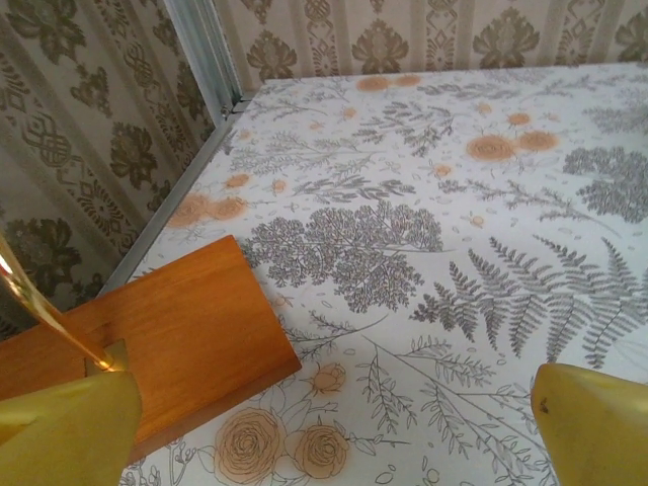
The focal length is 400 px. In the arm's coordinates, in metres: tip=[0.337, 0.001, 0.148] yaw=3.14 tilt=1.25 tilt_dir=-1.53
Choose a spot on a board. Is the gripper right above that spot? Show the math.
Board: pixel (172, 334)
Spot straight below the gripper: below the picture
Error right in the picture ≈ -0.118 m
Error up in the picture ≈ 0.096 m
Picture right, in the arm's axes = (cos(yaw), sin(yaw)) = (cos(3.14), sin(3.14)) = (-1.000, 0.002)
Picture up, in the arm's axes = (-sin(yaw), cos(yaw)) = (-0.002, -1.000)
Move = error right × picture right + error up × picture up = -0.118 × (-1.000, 0.002) + 0.096 × (-0.002, -1.000) = (0.118, -0.096) m
Goal = tip + move = (0.337, 0.001) + (0.118, -0.096) = (0.455, -0.095) m
Distance to move = √(0.118² + (-0.096)²) = 0.152 m
Lined up (within 0.02 m)? 0.152 ≥ 0.02, so no
